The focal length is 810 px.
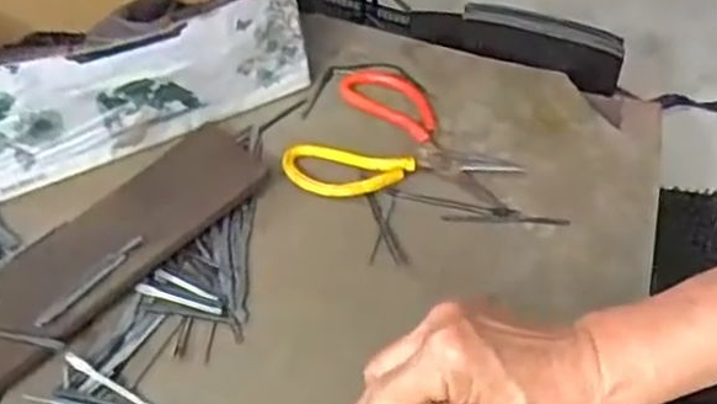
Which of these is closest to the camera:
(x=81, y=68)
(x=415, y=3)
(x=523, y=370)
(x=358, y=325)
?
(x=523, y=370)

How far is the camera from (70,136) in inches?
25.86

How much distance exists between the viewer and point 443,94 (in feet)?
2.36

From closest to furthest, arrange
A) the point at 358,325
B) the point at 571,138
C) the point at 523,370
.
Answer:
the point at 523,370 → the point at 358,325 → the point at 571,138

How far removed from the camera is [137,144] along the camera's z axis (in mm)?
691

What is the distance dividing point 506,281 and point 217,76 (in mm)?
290

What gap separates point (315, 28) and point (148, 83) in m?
0.19

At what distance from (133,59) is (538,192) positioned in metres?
0.33

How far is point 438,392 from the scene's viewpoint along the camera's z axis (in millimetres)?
365

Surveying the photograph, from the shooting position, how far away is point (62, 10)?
0.77m

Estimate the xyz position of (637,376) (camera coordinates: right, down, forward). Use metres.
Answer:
(0.127, 0.079, 0.356)

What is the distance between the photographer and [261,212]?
636 mm

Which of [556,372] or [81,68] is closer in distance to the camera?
[556,372]

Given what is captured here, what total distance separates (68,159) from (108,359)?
0.19m

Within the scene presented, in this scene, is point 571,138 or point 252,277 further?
point 571,138

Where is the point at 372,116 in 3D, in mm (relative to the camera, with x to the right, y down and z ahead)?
(13, -74, 706)

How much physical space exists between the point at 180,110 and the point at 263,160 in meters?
0.08

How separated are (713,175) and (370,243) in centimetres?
86.6

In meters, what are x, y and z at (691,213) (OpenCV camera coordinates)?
(0.521, 0.018, 1.222)

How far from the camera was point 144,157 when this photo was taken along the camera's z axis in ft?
2.30

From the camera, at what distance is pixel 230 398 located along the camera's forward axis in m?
0.54

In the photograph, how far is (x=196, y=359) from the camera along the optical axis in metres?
0.56

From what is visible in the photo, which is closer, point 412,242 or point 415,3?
point 412,242
